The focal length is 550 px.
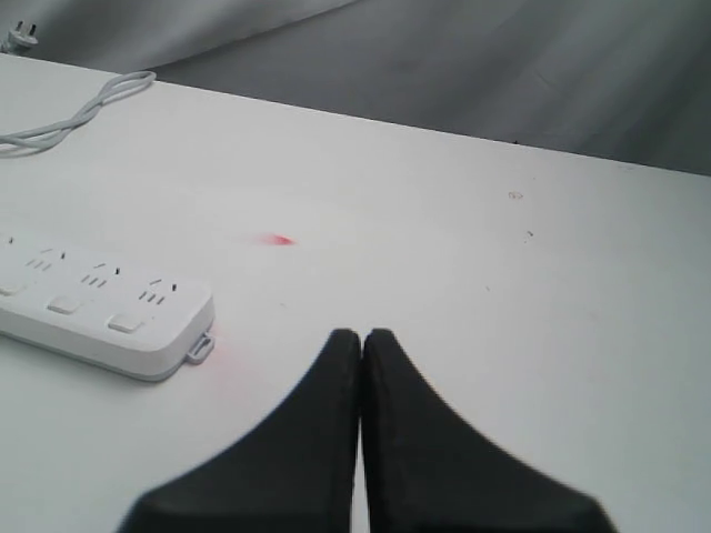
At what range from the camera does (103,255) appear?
37.2 centimetres

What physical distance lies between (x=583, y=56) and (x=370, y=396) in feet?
2.926

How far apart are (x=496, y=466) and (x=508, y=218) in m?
0.475

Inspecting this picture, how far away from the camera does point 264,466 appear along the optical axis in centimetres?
6.4

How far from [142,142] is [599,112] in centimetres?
70.3

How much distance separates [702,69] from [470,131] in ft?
1.149

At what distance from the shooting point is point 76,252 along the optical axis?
0.373 m

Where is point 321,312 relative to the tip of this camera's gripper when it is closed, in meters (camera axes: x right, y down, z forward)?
(-0.025, 0.016, 0.271)

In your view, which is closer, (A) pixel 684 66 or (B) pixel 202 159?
(B) pixel 202 159

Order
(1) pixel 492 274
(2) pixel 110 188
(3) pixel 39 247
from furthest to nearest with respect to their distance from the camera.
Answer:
(2) pixel 110 188
(1) pixel 492 274
(3) pixel 39 247

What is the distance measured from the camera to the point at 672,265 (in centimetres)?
48.0

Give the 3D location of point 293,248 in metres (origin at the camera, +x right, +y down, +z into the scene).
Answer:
(-0.050, 0.004, 0.451)

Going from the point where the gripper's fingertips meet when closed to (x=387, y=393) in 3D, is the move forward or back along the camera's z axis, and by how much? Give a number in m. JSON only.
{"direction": "back", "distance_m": 0.033}

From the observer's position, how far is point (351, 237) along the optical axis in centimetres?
47.1

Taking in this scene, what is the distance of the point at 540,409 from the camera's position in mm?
341

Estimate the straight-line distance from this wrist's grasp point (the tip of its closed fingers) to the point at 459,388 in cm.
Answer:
24.4

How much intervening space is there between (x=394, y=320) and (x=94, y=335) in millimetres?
193

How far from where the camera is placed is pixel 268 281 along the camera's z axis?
0.414 metres

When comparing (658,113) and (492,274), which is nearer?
(492,274)

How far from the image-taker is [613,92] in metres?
0.872

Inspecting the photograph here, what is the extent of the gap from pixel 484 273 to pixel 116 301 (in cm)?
27.5

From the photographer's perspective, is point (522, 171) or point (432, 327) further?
point (522, 171)

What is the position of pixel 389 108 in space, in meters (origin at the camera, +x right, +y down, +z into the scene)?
(0.061, -0.237, 0.963)

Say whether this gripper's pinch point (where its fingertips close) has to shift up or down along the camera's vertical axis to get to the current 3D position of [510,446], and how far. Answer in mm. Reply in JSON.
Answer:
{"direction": "down", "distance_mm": 84}

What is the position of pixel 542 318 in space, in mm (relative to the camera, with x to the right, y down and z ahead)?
(140, 56, 409)

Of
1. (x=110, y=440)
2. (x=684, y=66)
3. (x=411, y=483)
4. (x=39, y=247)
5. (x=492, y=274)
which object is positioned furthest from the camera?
(x=684, y=66)

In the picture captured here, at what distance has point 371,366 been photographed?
0.322 feet
